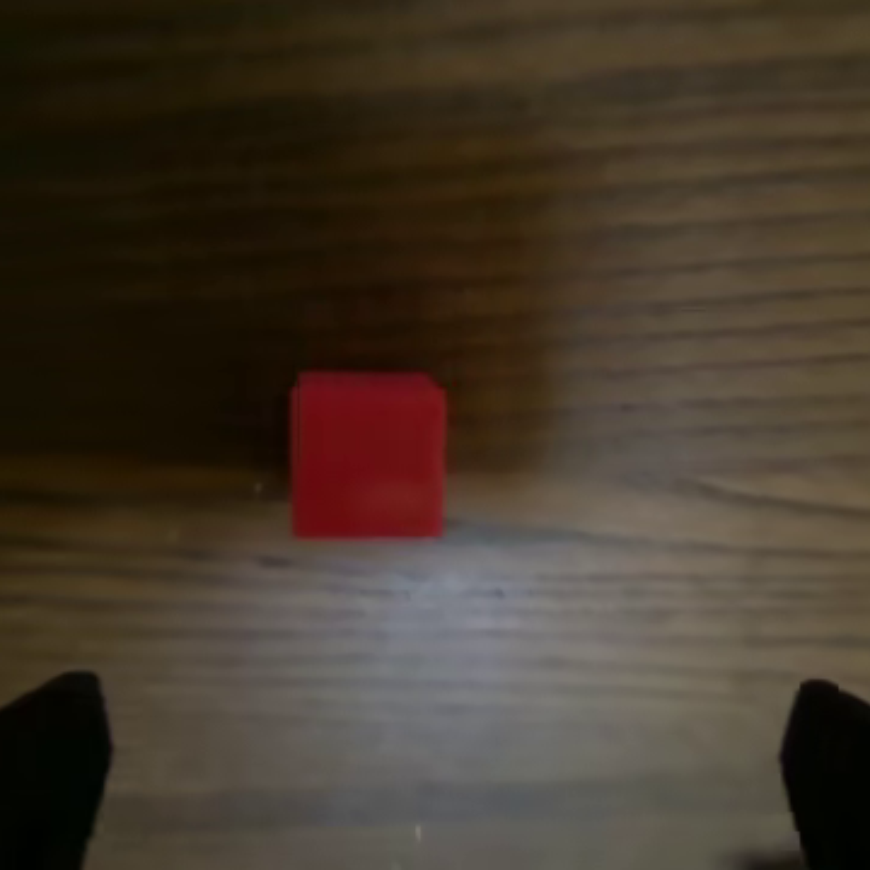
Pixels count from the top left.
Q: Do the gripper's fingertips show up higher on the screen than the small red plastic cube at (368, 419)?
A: No.
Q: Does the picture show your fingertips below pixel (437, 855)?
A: No.
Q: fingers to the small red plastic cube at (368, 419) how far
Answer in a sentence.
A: Measured at the fingertips, my distance to the small red plastic cube at (368, 419) is 5.2 centimeters.
